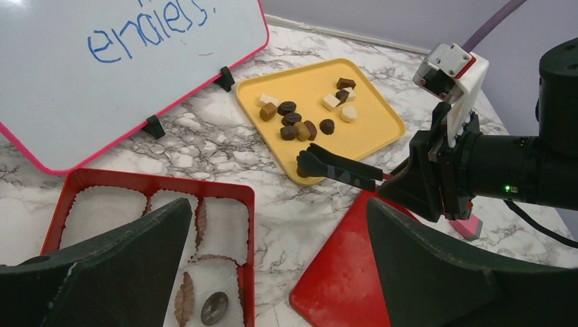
Input: Robot, how far forward along the tool axis is the red box at pixel (x=83, y=178) from your fingertips in mm? Number only.
Output: 121
Input: The dark chocolate at pixel (x=292, y=117): still ahead of the fingertips after they advance 700 millimetres in the direction they face?
Output: No.
Input: How far do I shift left or right to line up with the dark chocolate at pixel (x=292, y=117) in mm? Number only. Use signs: + is left.
Output: -10
Input: Looking at the image, is the red box at pixel (x=83, y=178) situated on the gripper's left or right?
Output: left
